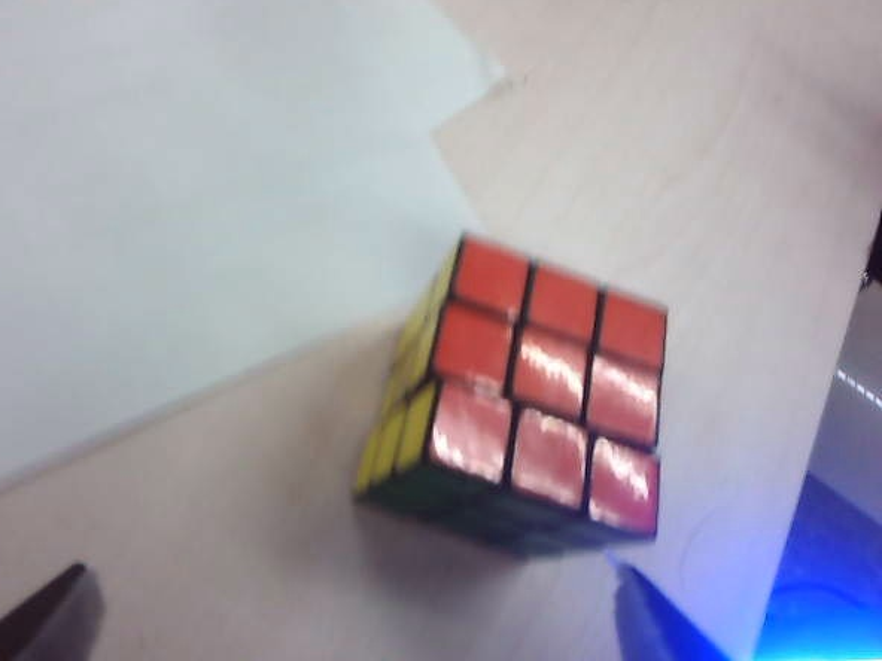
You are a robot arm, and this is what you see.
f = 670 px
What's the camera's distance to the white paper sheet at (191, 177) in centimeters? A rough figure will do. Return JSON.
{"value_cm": 21}
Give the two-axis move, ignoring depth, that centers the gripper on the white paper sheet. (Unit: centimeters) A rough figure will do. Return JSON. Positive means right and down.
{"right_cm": -6, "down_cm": -1}
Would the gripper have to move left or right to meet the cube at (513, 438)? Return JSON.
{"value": "right"}
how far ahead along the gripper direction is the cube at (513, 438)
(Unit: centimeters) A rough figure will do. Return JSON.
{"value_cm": 5}
